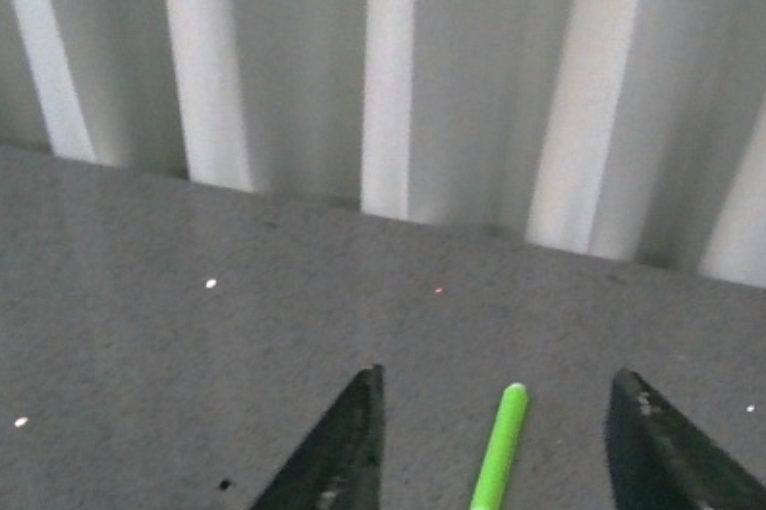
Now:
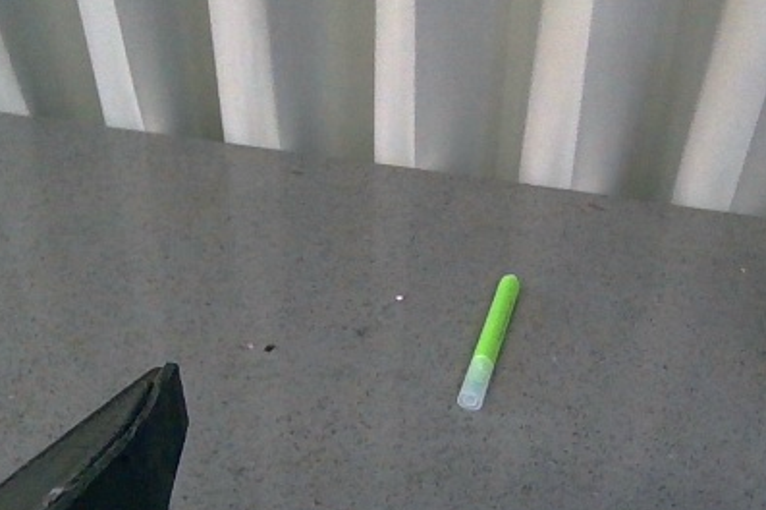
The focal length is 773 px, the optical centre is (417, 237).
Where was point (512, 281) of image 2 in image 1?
[518, 392]
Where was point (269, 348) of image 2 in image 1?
[224, 485]
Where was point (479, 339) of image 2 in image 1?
[478, 478]
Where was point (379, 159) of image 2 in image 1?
[366, 208]
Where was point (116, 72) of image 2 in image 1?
[62, 97]
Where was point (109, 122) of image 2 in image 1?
[56, 150]
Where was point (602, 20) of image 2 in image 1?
[636, 71]
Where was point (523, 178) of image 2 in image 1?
[532, 238]
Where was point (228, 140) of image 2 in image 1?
[193, 177]
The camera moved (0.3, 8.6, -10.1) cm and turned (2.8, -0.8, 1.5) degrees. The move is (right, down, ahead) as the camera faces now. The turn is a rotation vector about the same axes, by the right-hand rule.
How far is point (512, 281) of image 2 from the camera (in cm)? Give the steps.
In image 1: (518, 392)
Lens distortion: small
Without the rotation = (518, 392) rotated by (-2.8, 0.8, -1.5) degrees = (535, 429)
Parallax in y = 429 - 281 = 148 px
Pixels from centre = 429 - 237 = 192 px
Depth = (focal length * move down - pixels from centre * move ahead) / parallax = (773 * 8.6 - 192 * (-10.1)) / 148 = (6647.8 - (-1939.2)) / 148 = 8587 / 148 = 58.0 cm
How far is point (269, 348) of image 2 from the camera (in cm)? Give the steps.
In image 1: (224, 485)
Lens distortion: small
Without the rotation = (224, 485) rotated by (-2.8, 0.8, -1.5) degrees = (239, 531)
Parallax in y = 531 - 348 = 183 px
Pixels from centre = 531 - 237 = 294 px
Depth = (focal length * move down - pixels from centre * move ahead) / parallax = (773 * 8.6 - 294 * (-10.1)) / 183 = (6647.8 - (-2969.4)) / 183 = 9617.2 / 183 = 52.6 cm
